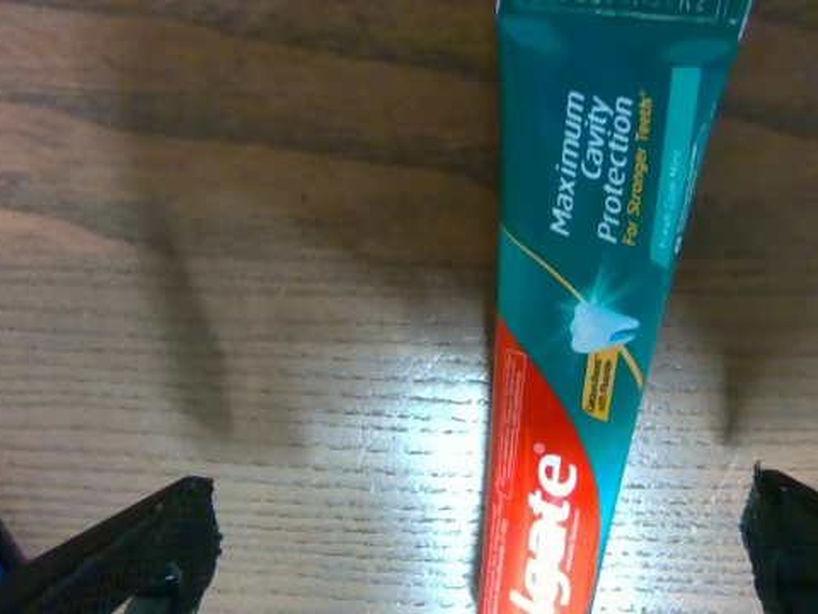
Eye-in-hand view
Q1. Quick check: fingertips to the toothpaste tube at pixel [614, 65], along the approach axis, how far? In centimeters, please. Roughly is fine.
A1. 1 cm

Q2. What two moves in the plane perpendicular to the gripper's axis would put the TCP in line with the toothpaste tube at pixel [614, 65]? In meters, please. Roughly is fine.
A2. 0.02 m right; 0.07 m up

